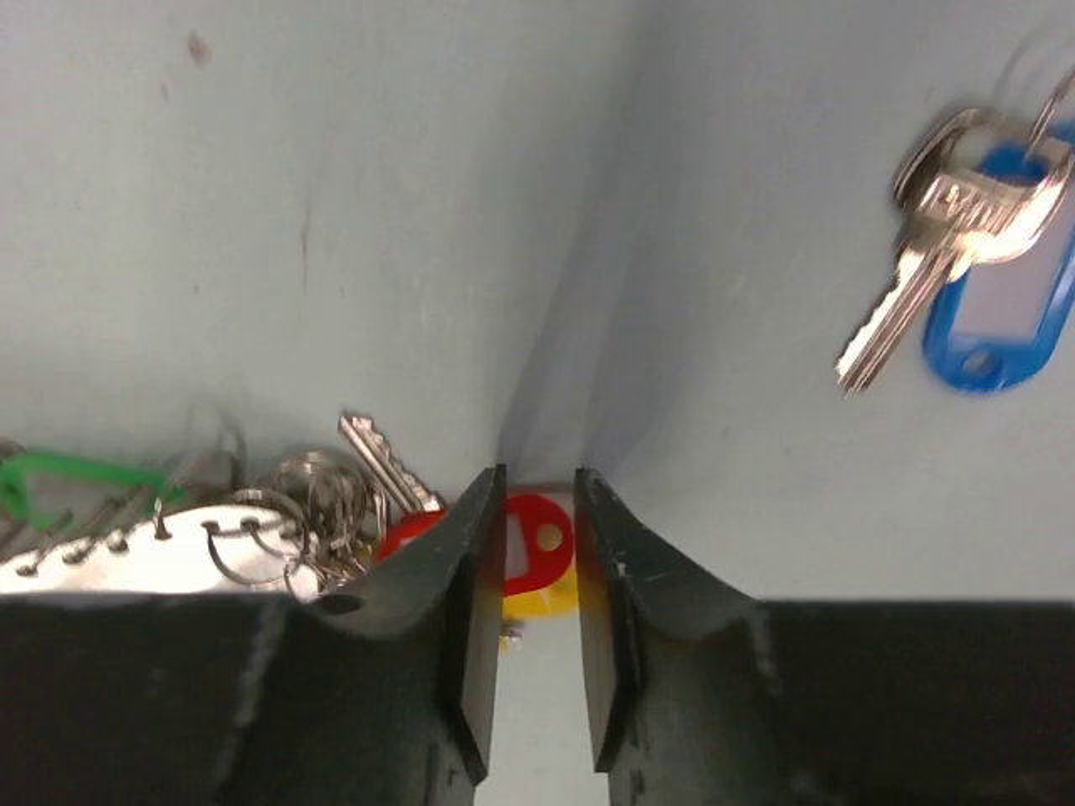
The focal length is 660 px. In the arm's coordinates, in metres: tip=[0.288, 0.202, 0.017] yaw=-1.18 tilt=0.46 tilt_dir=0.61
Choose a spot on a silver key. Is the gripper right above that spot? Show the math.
Silver key: at (409, 494)
Going straight down, the gripper lands at: (541, 473)
Error right in the image: about -0.032 m
Error up in the image: about -0.006 m
Image right, in the arm's axes = (cos(yaw), sin(yaw)) = (cos(-1.18), sin(-1.18)) = (0.381, -0.925)
Image up, in the arm's axes = (-sin(yaw), cos(yaw)) = (0.925, 0.381)
Move = error right * image right + error up * image up = -0.032 * (0.381, -0.925) + (-0.006) * (0.925, 0.381) = (-0.018, 0.027) m
Goal = tip + move = (0.288, 0.202) + (-0.018, 0.027) = (0.270, 0.229) m
Length of the move = sqrt((-0.018)^2 + 0.027^2) = 0.032 m
Lined up (within 0.02 m)? 0.032 >= 0.02, so no
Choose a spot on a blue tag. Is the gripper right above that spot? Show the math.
Blue tag: at (995, 326)
Going straight down, the gripper lands at: (541, 473)
Error right in the image: about 0.089 m
Error up in the image: about 0.039 m
Image right, in the arm's axes = (cos(yaw), sin(yaw)) = (cos(-1.18), sin(-1.18)) = (0.381, -0.925)
Image up, in the arm's axes = (-sin(yaw), cos(yaw)) = (0.925, 0.381)
Move = error right * image right + error up * image up = 0.089 * (0.381, -0.925) + 0.039 * (0.925, 0.381) = (0.070, -0.067) m
Goal = tip + move = (0.288, 0.202) + (0.070, -0.067) = (0.358, 0.135) m
Length of the move = sqrt(0.070^2 + (-0.067)^2) = 0.097 m
Lined up (within 0.02 m)? 0.097 >= 0.02, so no
